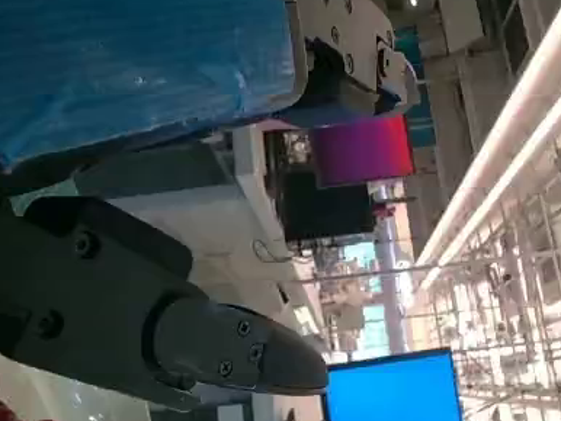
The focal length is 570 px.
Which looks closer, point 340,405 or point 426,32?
point 340,405

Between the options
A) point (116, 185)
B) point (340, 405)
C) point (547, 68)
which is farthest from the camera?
point (547, 68)

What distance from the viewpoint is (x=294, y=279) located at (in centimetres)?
338.6

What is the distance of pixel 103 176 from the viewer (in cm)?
204.5

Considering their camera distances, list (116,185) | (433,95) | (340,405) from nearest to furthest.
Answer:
(340,405) → (116,185) → (433,95)

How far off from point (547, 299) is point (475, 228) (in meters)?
0.968

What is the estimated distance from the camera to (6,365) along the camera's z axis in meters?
0.350

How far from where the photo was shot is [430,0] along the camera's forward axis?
19.031 ft

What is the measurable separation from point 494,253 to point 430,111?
5.231 ft

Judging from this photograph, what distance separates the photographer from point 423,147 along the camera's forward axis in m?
5.821

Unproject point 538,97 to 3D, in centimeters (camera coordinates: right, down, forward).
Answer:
(207.6, -90.6, 450.7)

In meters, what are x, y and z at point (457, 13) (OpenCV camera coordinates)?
(1.659, -1.845, 5.333)

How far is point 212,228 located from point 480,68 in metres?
4.278

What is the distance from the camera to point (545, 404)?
5.050 meters

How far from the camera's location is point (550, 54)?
4.008 meters

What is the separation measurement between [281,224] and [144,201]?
1.809 ft

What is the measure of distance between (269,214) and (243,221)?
0.162 m

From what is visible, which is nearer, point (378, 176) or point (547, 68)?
point (378, 176)

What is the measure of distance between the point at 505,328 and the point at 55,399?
577.1 cm

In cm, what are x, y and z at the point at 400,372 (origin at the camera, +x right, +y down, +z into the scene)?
(31.3, 42.3, 145.6)

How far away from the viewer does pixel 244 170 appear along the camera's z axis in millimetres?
1675

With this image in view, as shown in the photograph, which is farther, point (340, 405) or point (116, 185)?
point (116, 185)

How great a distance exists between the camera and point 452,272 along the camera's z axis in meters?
5.789
